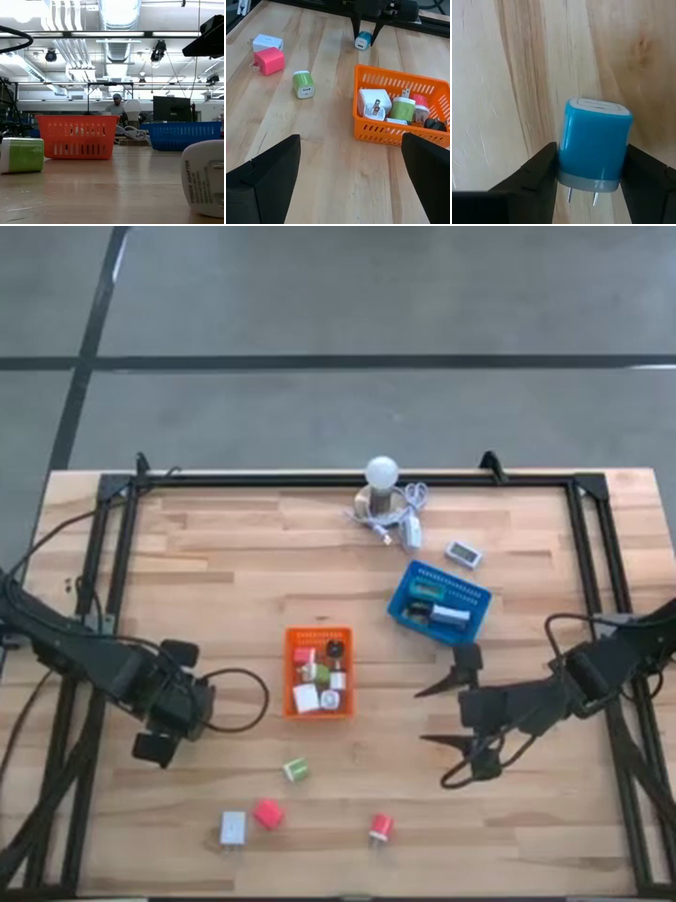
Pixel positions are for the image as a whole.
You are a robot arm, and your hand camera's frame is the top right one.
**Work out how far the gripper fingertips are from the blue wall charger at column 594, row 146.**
1.3 in in a straight line.

